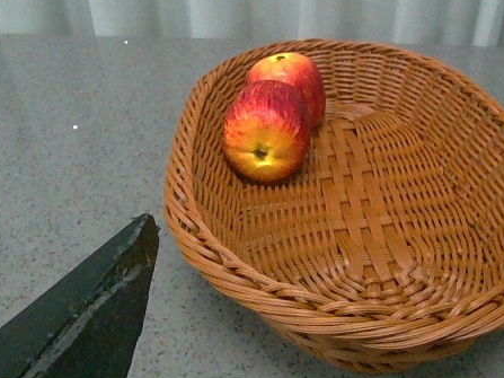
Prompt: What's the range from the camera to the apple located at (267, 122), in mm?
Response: 310 millimeters

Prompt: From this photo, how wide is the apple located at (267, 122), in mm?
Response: 62 millimeters

